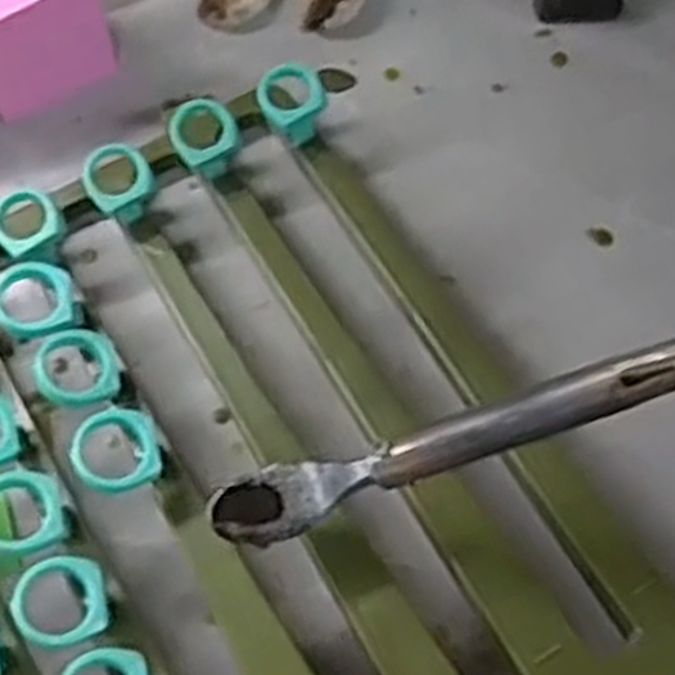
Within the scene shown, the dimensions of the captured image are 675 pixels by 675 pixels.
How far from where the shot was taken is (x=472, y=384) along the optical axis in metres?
0.415

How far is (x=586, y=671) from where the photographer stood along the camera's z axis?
14.53 inches

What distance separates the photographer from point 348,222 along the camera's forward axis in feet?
1.489

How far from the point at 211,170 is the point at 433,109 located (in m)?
0.105

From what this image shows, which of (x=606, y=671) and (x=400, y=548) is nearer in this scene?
(x=606, y=671)

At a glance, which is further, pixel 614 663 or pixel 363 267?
pixel 363 267

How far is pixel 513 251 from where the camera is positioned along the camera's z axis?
18.34 inches

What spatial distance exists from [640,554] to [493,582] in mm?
55

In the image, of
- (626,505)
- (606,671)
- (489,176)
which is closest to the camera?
(606,671)

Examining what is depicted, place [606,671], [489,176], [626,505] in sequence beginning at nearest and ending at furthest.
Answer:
[606,671], [626,505], [489,176]

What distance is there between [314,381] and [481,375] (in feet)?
0.205

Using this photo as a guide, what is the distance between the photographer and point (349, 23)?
50.2 centimetres

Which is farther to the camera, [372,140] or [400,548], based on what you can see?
[372,140]

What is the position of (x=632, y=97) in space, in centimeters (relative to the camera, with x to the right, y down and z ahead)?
(12.8, -10.5, 50.0)

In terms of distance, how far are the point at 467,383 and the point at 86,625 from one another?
15.4cm

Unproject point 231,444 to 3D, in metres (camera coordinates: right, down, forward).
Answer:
(-0.039, 0.039, 0.427)

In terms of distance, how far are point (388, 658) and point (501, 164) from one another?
210 mm

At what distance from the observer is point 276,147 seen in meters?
0.484

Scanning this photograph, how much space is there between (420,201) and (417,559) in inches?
5.71

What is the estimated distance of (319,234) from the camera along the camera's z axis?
46.4 centimetres

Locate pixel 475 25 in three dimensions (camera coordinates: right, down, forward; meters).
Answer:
(0.062, -0.141, 0.513)

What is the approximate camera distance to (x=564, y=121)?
0.492 metres

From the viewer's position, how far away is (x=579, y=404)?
1.056 feet
